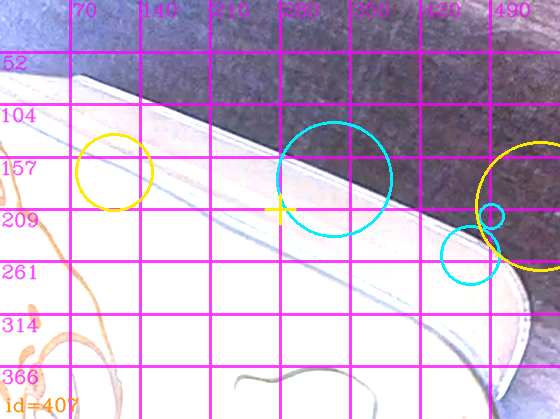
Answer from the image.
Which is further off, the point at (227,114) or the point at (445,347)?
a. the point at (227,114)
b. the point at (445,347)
a. the point at (227,114)
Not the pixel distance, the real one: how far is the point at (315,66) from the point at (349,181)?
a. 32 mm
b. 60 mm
a. 32 mm
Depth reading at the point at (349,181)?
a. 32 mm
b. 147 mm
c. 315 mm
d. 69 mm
b. 147 mm
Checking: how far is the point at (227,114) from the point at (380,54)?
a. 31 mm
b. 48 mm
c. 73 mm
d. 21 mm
b. 48 mm
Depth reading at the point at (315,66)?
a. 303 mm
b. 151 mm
b. 151 mm
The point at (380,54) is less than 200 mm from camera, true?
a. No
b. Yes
b. Yes
